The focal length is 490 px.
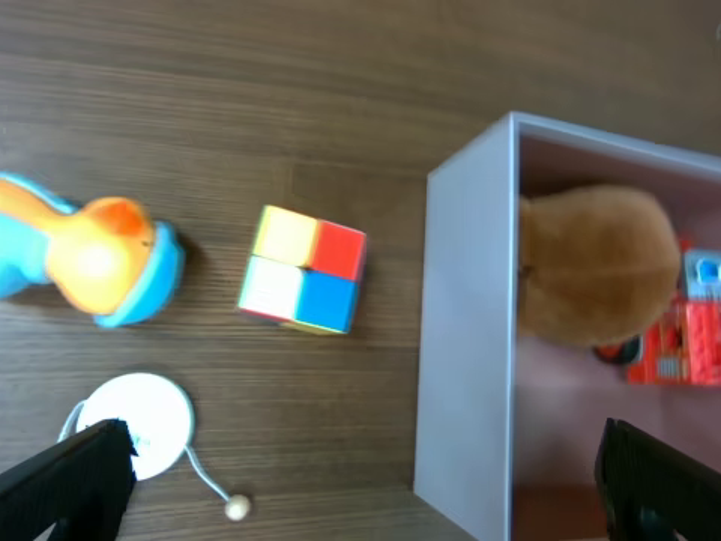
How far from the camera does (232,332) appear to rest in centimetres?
26.0

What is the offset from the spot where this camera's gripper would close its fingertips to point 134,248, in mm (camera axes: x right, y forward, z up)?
(-96, 113, 43)

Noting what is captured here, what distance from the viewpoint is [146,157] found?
26.1 cm

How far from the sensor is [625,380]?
326mm

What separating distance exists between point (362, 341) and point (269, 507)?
0.325ft

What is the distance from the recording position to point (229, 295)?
262 millimetres

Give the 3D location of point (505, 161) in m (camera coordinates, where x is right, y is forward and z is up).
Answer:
(0.065, 0.218, 0.049)

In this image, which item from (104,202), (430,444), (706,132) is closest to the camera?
(104,202)

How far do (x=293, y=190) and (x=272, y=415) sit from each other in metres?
0.125

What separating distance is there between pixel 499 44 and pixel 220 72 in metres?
0.192

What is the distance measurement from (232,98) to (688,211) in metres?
0.296

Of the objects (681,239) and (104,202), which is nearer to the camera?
(104,202)

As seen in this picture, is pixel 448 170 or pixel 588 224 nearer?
pixel 588 224

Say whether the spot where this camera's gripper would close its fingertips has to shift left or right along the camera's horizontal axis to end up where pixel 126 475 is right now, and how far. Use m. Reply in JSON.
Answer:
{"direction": "left", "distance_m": 0.046}

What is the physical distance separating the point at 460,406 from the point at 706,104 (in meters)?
0.345

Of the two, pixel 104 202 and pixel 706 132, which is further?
pixel 706 132

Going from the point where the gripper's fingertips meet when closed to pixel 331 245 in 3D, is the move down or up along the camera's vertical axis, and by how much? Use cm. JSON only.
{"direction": "up", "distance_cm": 4.5}

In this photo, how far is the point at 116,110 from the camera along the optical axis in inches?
10.24

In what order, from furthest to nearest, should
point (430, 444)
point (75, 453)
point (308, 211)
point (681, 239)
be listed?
point (681, 239)
point (308, 211)
point (430, 444)
point (75, 453)

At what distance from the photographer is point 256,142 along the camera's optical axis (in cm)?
27.9

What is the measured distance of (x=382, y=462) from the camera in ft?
0.895

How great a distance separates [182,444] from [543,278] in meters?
0.197

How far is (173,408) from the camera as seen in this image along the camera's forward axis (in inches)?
9.41

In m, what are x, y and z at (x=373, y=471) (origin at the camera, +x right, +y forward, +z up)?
(0.007, 0.271, -0.112)

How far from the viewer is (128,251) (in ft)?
0.675

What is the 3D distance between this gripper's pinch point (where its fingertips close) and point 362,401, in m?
0.184

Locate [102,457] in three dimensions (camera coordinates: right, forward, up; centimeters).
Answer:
(-4.6, 8.6, -3.3)
